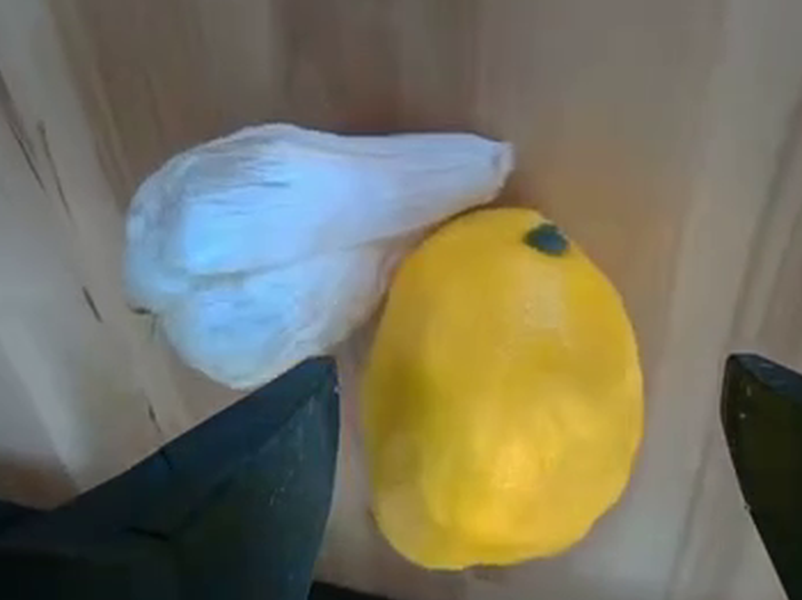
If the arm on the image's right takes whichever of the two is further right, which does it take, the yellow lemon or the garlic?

the yellow lemon

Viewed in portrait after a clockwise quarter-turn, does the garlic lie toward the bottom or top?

top

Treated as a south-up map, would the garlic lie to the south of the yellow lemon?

yes

